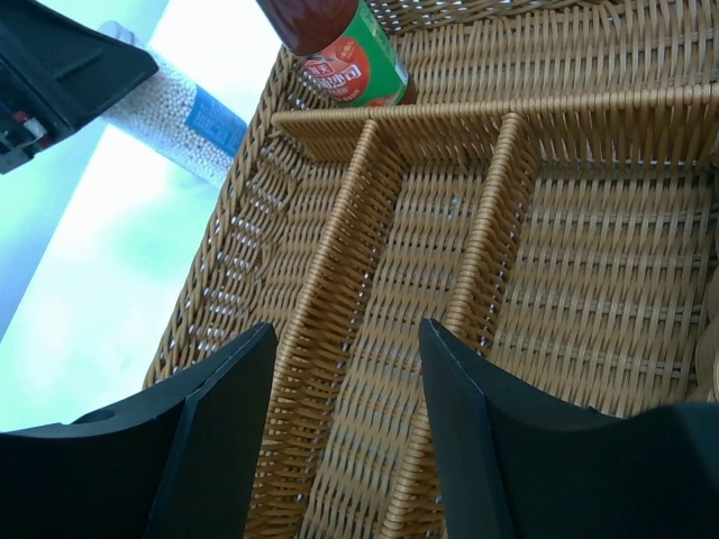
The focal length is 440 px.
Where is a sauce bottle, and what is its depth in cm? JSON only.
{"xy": [343, 47], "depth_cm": 25.6}
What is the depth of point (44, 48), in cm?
23.3
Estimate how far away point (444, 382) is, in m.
0.107
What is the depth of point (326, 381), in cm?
26.3
